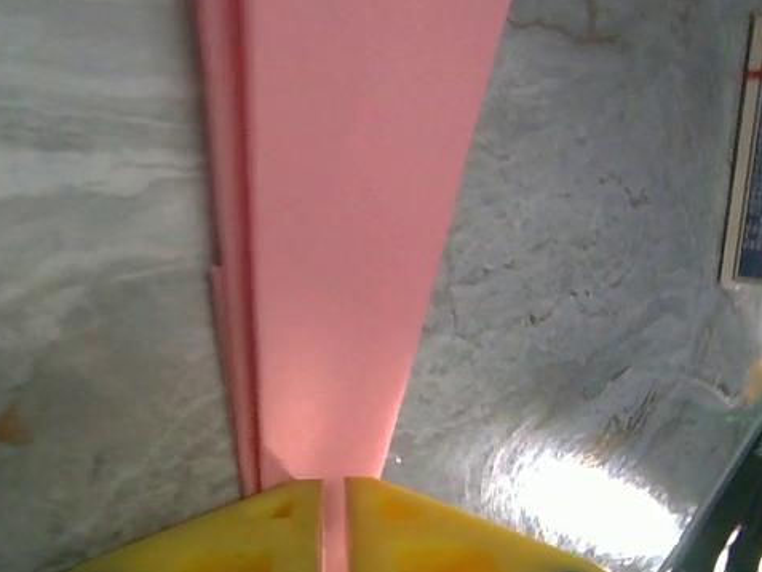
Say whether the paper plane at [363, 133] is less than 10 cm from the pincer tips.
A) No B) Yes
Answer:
B
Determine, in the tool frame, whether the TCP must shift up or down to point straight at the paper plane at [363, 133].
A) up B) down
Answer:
A
